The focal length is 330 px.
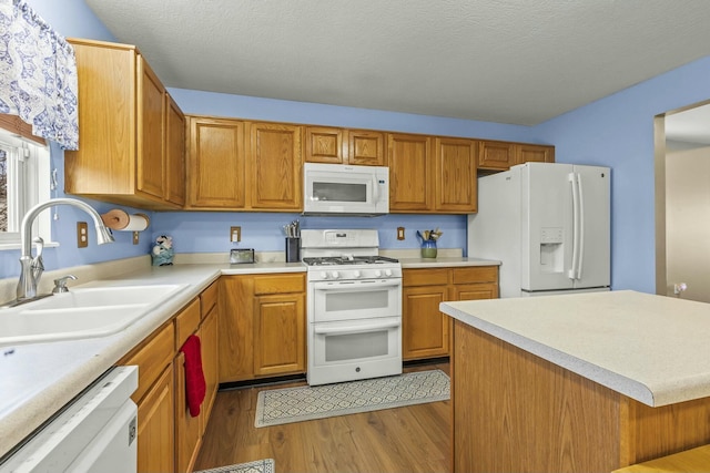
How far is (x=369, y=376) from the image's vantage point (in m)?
2.54

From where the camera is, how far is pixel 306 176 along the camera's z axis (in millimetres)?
2684

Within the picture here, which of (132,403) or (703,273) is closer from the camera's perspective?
(132,403)

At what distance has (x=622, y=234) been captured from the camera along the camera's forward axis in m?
2.80

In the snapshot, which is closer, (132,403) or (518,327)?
(132,403)

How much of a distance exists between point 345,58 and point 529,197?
5.88ft

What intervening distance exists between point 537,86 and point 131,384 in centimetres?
328

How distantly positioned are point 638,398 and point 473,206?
108 inches

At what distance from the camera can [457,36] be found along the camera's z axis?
6.72 feet

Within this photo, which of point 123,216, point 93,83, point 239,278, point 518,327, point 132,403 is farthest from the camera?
point 239,278

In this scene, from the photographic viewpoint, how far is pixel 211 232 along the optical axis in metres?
2.87

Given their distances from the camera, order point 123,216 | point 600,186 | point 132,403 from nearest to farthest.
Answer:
point 132,403, point 123,216, point 600,186

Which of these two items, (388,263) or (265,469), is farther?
(388,263)

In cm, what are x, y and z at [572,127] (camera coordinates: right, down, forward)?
(217, -108, 325)

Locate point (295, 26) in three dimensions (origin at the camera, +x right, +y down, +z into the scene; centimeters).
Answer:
(-36, -126, 196)

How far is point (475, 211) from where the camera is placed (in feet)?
10.6

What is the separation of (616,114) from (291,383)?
356cm

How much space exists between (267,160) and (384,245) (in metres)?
1.39

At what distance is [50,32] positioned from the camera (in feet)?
4.32

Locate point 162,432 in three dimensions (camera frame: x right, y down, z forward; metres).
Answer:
(-0.66, 0.67, 1.12)

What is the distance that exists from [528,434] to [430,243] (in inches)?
98.0

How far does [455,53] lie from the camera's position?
88.7 inches

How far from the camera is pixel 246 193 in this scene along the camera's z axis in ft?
8.66
